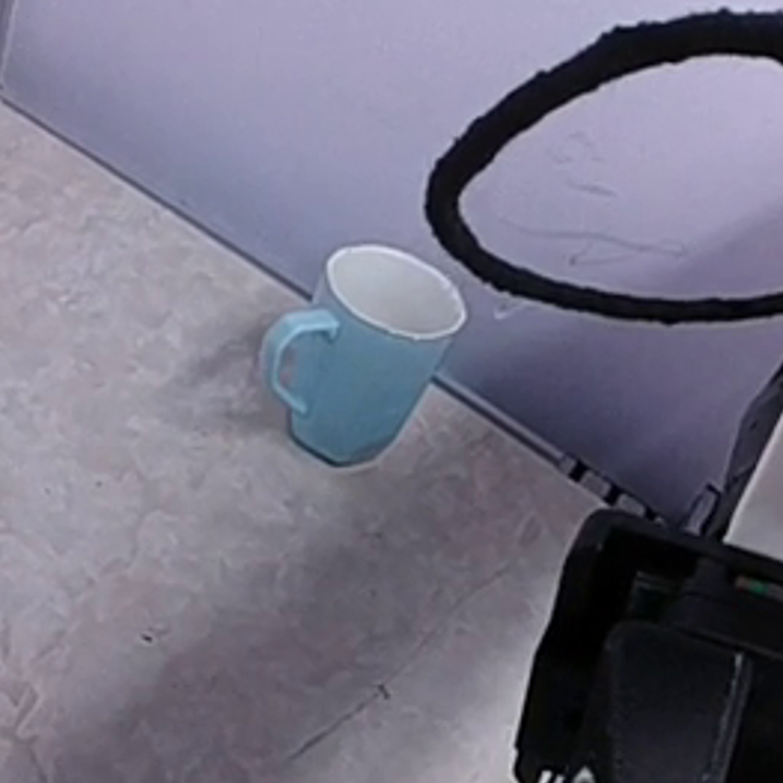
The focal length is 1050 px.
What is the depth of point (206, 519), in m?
0.557
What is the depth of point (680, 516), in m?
0.769
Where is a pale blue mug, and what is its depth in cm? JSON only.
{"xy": [349, 358], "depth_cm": 56.0}
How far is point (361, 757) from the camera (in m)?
0.490
